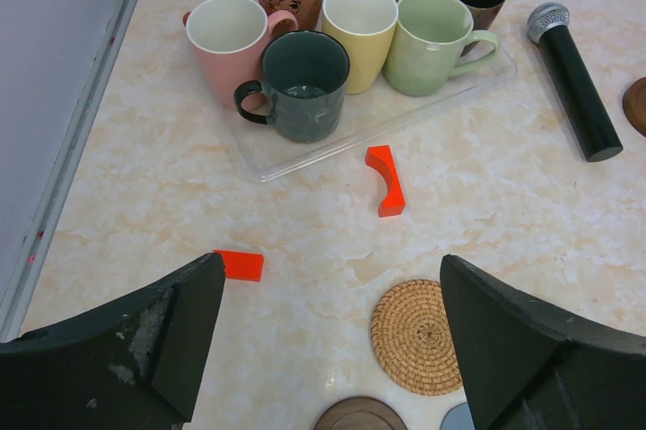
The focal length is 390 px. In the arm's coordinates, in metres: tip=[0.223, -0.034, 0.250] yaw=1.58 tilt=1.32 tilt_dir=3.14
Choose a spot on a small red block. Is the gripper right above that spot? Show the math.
Small red block: at (245, 263)
Going straight down, the gripper lands at: (317, 346)
Offset right in the picture: about -0.073 m
Offset up in the picture: about 0.076 m
Picture right, in the arm's axes = (cos(yaw), sin(yaw)) = (cos(1.58), sin(1.58)) = (-0.009, 1.000)
Picture up, in the arm's axes = (-sin(yaw), cos(yaw)) = (-1.000, -0.009)
Move = offset right * picture right + offset up * picture up = -0.073 * (-0.009, 1.000) + 0.076 * (-1.000, -0.009) = (-0.075, -0.074) m
New position = tip + move = (0.223, -0.034) + (-0.075, -0.074) = (0.148, -0.108) m
Distance to move = sqrt((-0.075)^2 + (-0.074)^2) = 0.105 m
Lined up (within 0.02 m)? 0.105 >= 0.02, so no
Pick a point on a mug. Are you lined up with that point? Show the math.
Mug: at (305, 60)
Going straight down, the gripper lands at: (317, 346)
Offset right in the picture: about -0.020 m
Offset up in the picture: about 0.296 m
Picture right, in the arm's axes = (cos(yaw), sin(yaw)) = (cos(1.58), sin(1.58)) = (-0.009, 1.000)
Picture up, in the arm's axes = (-sin(yaw), cos(yaw)) = (-1.000, -0.009)
Move = offset right * picture right + offset up * picture up = -0.020 * (-0.009, 1.000) + 0.296 * (-1.000, -0.009) = (-0.296, -0.023) m
New position = tip + move = (0.223, -0.034) + (-0.296, -0.023) = (-0.073, -0.057) m
Distance to move = sqrt((-0.296)^2 + (-0.023)^2) = 0.297 m
Lined up (within 0.02 m)? 0.297 >= 0.02, so no
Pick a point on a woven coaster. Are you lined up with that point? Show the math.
Woven coaster: at (411, 339)
Going straight down, the gripper lands at: (317, 346)
Offset right in the picture: about 0.088 m
Offset up in the picture: about 0.005 m
Picture right, in the arm's axes = (cos(yaw), sin(yaw)) = (cos(1.58), sin(1.58)) = (-0.009, 1.000)
Picture up, in the arm's axes = (-sin(yaw), cos(yaw)) = (-1.000, -0.009)
Move = offset right * picture right + offset up * picture up = 0.088 * (-0.009, 1.000) + 0.005 * (-1.000, -0.009) = (-0.006, 0.088) m
New position = tip + move = (0.223, -0.034) + (-0.006, 0.088) = (0.217, 0.054) m
Distance to move = sqrt((-0.006)^2 + 0.088^2) = 0.088 m
Lined up (within 0.02 m)? 0.088 >= 0.02, so no
